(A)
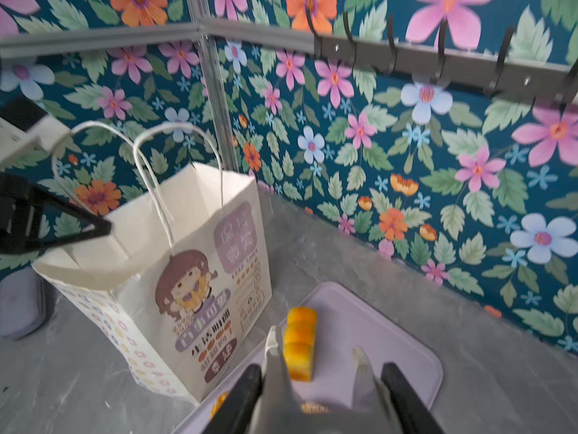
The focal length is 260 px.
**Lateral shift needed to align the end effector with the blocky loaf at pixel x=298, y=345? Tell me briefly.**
2.7 centimeters left.

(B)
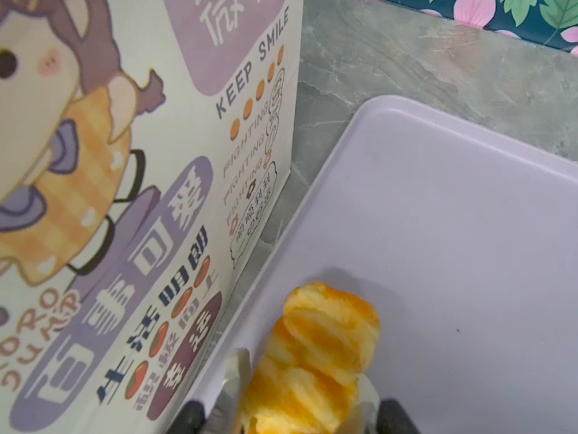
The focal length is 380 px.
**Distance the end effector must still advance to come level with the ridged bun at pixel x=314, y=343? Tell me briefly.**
The ridged bun at pixel x=314, y=343: 8.2 centimeters.

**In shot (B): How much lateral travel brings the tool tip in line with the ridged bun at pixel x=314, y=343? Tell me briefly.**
1.6 centimeters right or so.

